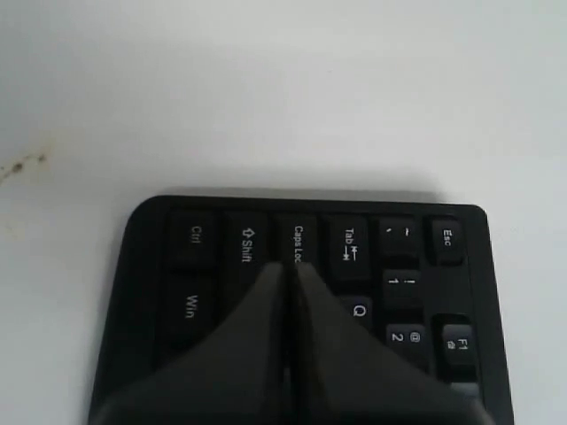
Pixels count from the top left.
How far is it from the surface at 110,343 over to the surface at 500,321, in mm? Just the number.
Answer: 139
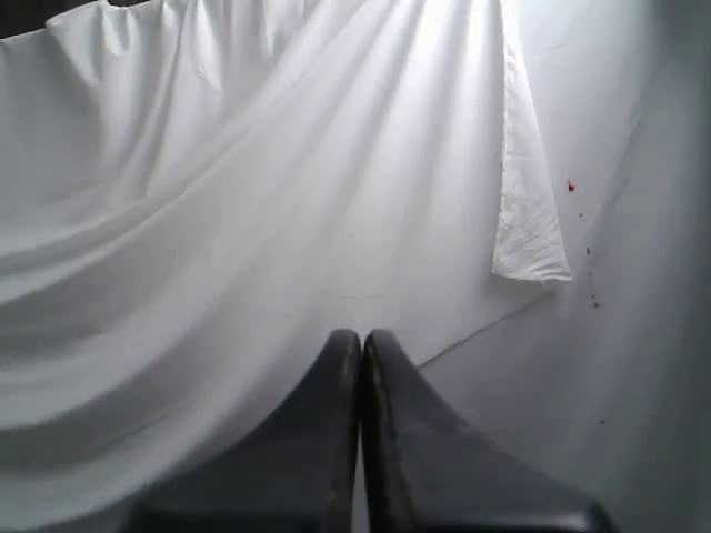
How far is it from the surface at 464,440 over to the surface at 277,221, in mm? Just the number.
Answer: 1152
